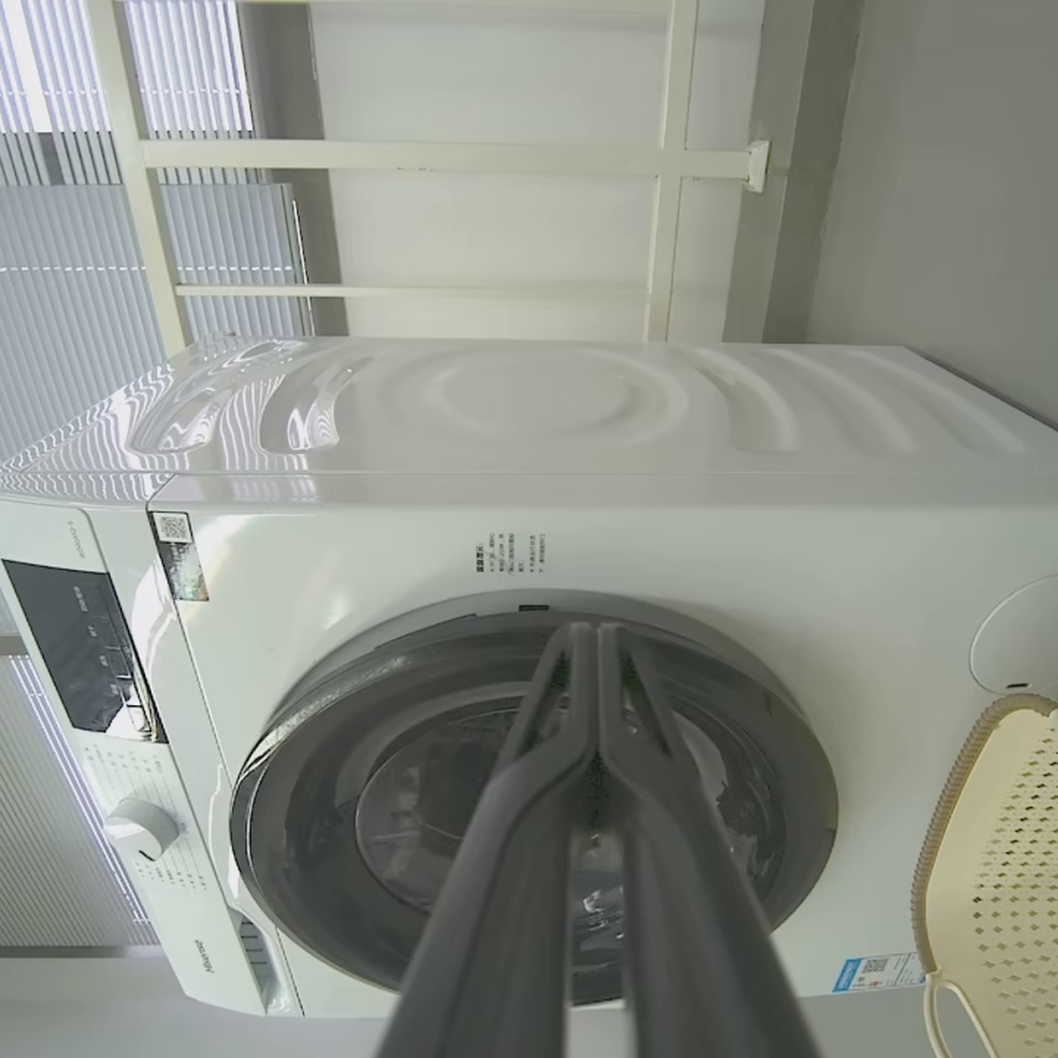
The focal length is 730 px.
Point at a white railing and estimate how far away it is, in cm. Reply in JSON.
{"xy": [669, 163], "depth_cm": 105.4}
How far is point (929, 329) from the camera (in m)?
0.825
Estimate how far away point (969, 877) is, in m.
0.563
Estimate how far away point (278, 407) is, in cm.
56.2
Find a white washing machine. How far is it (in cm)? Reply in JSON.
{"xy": [303, 541], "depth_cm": 44.0}
